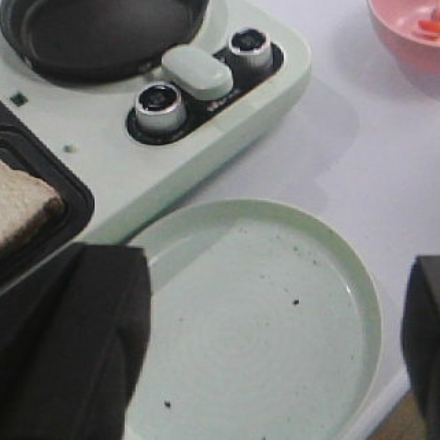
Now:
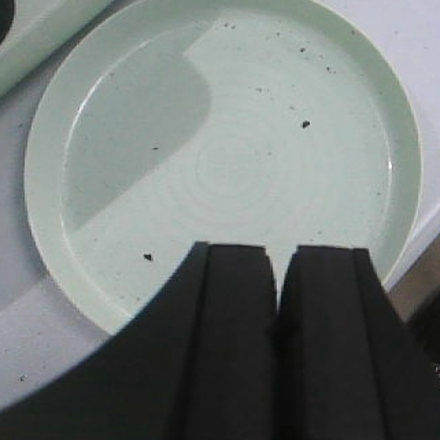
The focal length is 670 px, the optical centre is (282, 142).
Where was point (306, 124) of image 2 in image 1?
[296, 302]
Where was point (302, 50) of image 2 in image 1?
[295, 248]
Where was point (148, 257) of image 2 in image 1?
[168, 404]
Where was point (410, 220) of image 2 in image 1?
[375, 373]
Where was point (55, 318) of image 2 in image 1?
out of view
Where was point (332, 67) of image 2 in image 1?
[318, 261]
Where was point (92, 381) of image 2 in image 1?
on the gripper
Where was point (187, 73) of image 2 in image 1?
[209, 264]
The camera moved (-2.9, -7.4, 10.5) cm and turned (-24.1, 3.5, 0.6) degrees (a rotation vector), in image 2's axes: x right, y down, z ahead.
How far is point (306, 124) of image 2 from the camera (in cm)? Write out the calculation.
Same point in image 1: (296, 302)
Lens distortion: small
Without the rotation = (296, 302) rotated by (24.1, -3.5, -0.6) degrees = (255, 16)
Shift in y = 16 - 124 = -108 px
Pixels from centre = 16 - 142 = -126 px
Depth = (focal length * move down - pixels from centre * move ahead) / shift = (670 * (-7.4) - (-126) * 10.5) / (-108) = (-4958 - (-1323)) / (-108) = -3635 / (-108) = 33.7 cm
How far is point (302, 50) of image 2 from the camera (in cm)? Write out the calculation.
Same point in image 1: (295, 248)
Lens distortion: small
Without the rotation = (295, 248) rotated by (24.1, -3.5, -0.6) degrees = (253, -39)
Shift in y = -39 - 50 = -89 px
Pixels from centre = -39 - 142 = -181 px
Depth = (focal length * move down - pixels from centre * move ahead) / shift = (670 * (-7.4) - (-181) * 10.5) / (-89) = (-4958 - (-1900.5)) / (-89) = -3057.5 / (-89) = 34.4 cm
